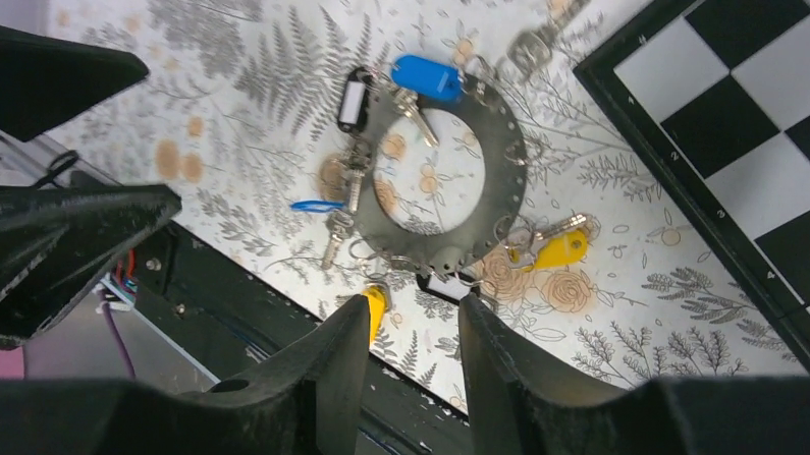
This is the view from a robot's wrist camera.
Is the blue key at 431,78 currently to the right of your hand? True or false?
True

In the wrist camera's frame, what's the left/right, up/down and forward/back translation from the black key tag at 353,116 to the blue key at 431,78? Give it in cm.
5.6 cm right, 1.3 cm up, 3.8 cm back

